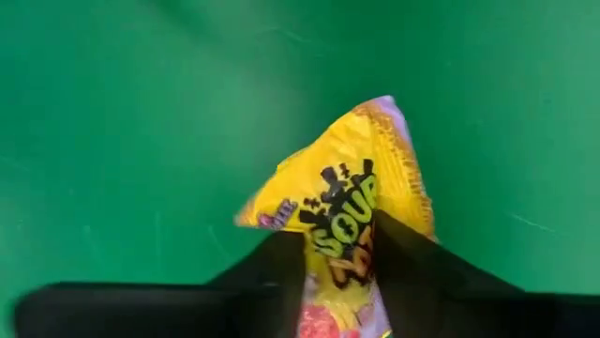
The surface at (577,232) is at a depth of 3.5 in.
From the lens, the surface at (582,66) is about 3.3 in away.
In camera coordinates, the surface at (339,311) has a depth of 3.6 in.
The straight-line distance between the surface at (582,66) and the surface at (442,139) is 1.6 in.
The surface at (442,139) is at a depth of 3.6 in.
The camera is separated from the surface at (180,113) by 4.0 in.
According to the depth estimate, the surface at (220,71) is 3.8 in from the camera.
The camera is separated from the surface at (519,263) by 3.7 in.
